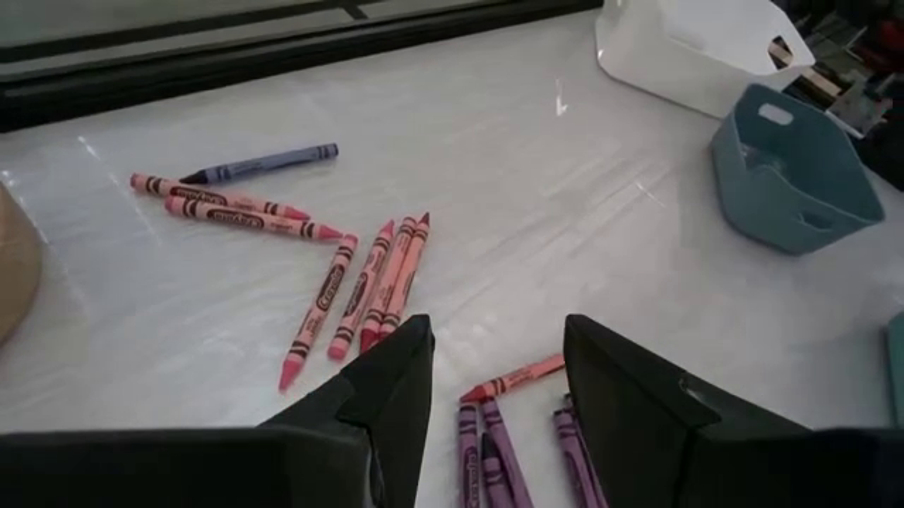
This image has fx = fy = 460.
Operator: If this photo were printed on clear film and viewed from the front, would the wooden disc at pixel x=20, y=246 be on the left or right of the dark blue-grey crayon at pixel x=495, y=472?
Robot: Left
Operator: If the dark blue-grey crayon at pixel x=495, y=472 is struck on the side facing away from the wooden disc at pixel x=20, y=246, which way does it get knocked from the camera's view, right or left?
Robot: Left
